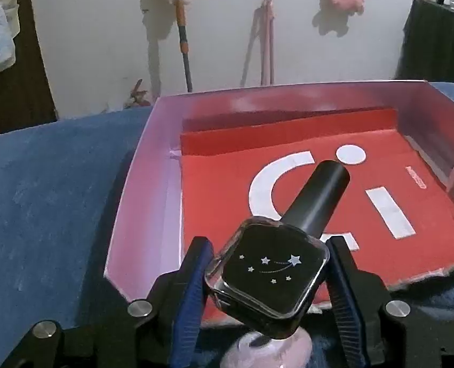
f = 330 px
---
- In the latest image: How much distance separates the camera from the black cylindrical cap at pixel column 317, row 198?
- 12.4 cm
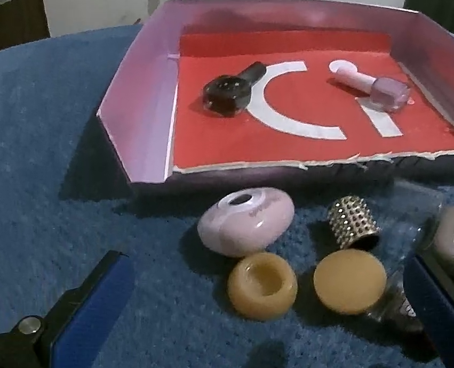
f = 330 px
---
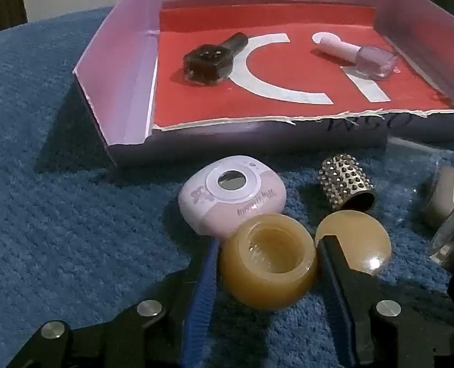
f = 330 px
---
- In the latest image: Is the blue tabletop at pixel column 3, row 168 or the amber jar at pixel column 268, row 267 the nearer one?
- The amber jar
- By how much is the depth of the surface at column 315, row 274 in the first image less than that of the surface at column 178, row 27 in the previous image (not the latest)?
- 23.2 cm
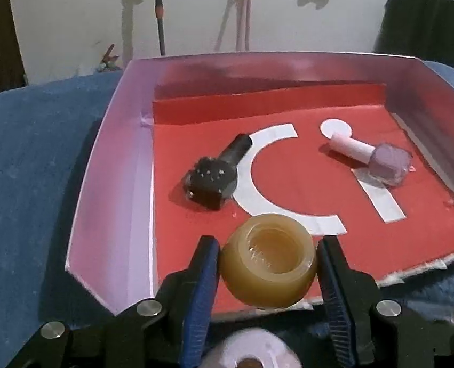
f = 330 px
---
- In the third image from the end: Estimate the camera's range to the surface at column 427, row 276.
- 8.6 cm
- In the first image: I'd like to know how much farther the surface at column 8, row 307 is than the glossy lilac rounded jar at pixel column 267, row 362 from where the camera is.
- 6.5 cm
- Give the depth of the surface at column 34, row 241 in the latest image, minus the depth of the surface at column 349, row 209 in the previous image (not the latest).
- 6.4 cm
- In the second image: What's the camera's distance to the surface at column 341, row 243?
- 17.2 cm
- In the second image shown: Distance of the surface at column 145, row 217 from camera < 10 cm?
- No
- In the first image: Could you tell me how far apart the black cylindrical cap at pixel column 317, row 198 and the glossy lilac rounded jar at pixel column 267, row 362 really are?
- 9.2 cm
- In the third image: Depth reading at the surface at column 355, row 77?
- 27.1 cm
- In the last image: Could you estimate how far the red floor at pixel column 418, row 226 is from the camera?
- 22.6 cm
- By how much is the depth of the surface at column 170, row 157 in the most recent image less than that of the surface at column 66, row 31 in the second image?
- 104.9 cm
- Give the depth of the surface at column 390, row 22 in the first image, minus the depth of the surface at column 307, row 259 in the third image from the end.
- 118.0 cm
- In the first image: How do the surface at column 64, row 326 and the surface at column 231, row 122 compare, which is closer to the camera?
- The surface at column 64, row 326
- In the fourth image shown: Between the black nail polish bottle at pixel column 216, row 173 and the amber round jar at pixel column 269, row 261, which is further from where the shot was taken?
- The black nail polish bottle
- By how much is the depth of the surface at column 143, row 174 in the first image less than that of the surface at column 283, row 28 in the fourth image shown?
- 114.3 cm
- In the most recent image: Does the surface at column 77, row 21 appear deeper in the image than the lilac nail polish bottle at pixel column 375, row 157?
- Yes
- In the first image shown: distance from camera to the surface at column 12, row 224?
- 29.1 cm
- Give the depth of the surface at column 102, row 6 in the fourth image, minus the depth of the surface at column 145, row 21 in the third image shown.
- 88.0 cm
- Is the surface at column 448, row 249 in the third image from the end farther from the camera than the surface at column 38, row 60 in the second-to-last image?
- No
